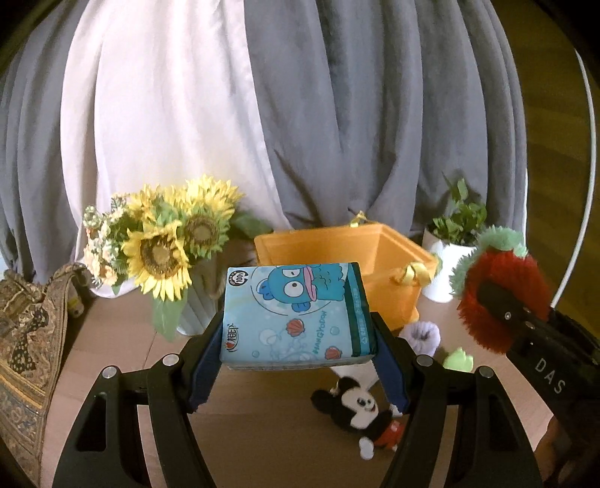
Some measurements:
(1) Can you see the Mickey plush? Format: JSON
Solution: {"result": true}
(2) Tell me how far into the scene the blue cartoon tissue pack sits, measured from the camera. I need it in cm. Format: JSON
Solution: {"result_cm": 9.4}
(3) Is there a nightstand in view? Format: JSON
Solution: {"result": false}
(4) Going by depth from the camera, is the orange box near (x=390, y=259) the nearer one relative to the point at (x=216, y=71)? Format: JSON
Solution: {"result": false}
